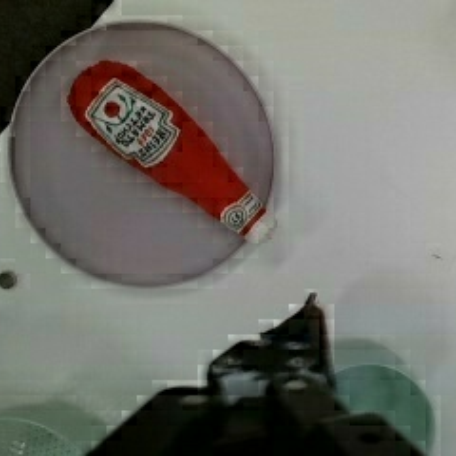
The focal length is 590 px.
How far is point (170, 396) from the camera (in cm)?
10.2
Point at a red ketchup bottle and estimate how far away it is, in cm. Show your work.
Location: (126, 111)
Edge pixels: (156, 181), (197, 123)
Apparent span = sqrt((197 - 156)^2 + (181 - 123)^2) = 71 px
True span ≈ 5.8 cm
Distance = focal length * true span / apparent span = 590 * 5.8 / 71 = 48.2 cm
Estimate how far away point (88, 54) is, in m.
0.485
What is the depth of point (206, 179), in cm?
48.0
